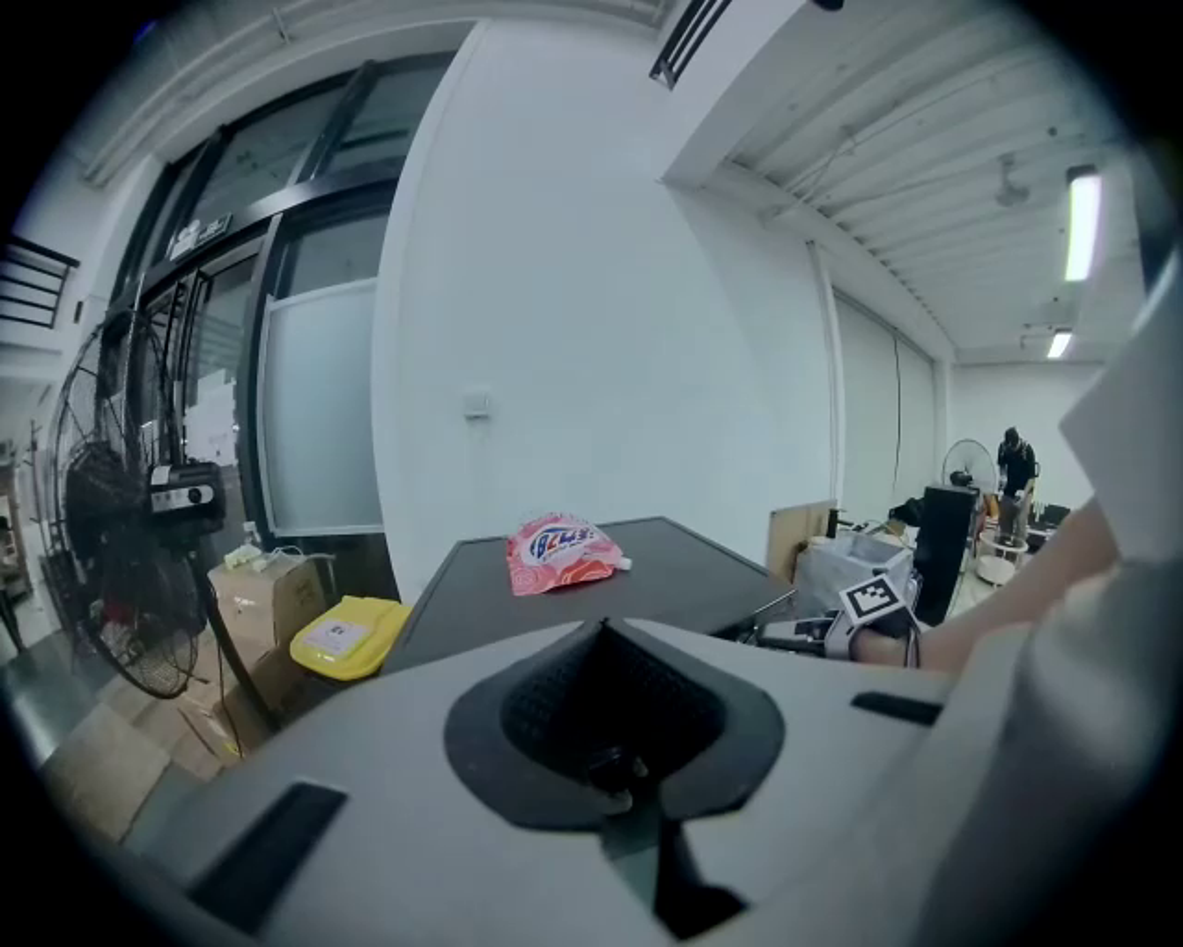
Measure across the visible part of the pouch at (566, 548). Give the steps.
Real span ≈ 21.3 cm
Edges: (506, 564), (608, 538)
Apparent span = √((608 - 506)² + (564 - 538)²) = 105 px
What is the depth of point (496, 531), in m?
0.969
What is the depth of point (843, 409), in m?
1.338
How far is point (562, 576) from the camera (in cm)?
46.9
